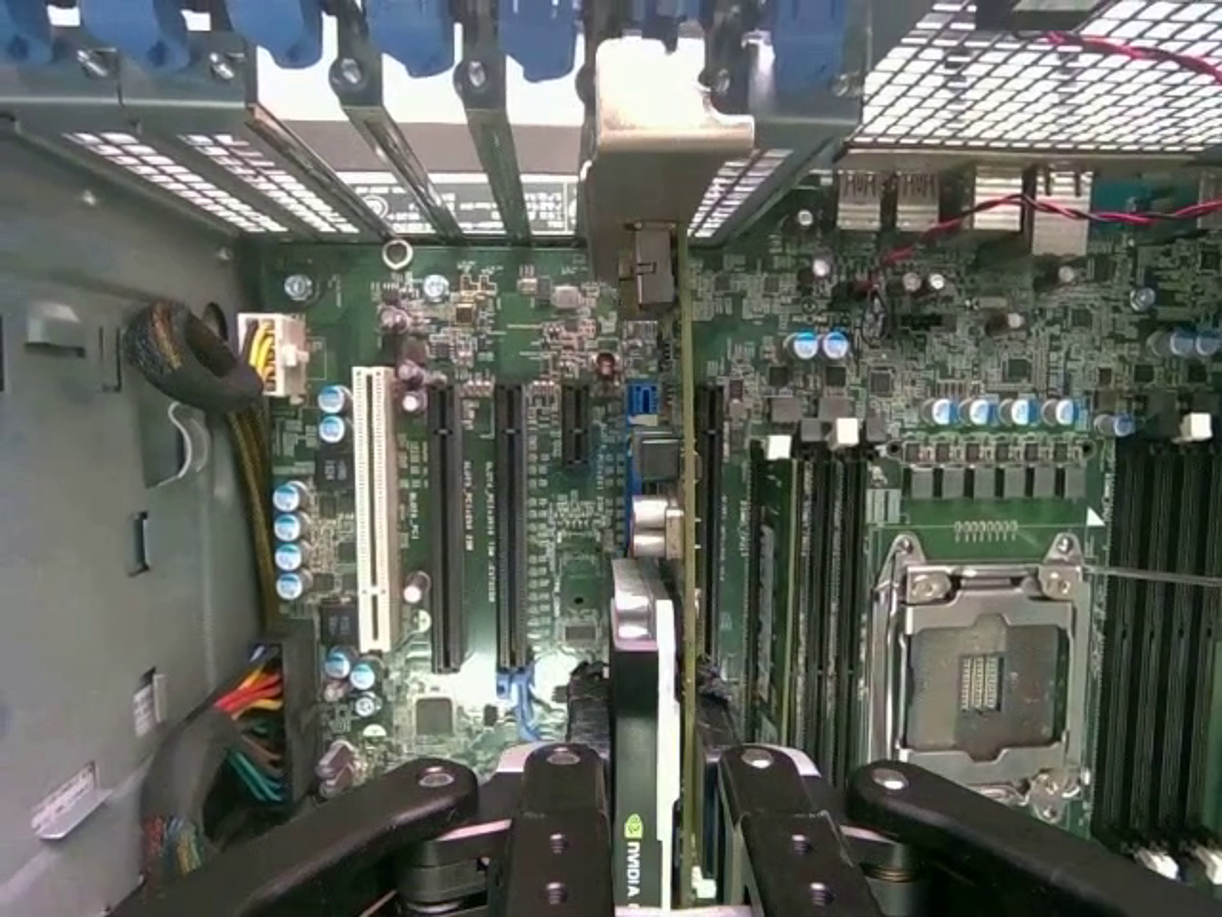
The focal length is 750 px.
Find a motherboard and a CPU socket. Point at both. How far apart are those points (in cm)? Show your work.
Motherboard: at (940, 428), depth ≈ 24.4 cm
CPU socket: at (978, 644), depth ≈ 24.9 cm
Offset across the image ≈ 7.3 cm
Depth offset = 24.9 − 24.4 = 0.5 cm
Straight-line distance = √(offset across the image² + depth offset²) = √(7.3² + 0.5²) = 7.3 cm
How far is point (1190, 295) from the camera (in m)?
0.247
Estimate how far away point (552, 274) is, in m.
0.234
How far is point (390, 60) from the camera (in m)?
0.121
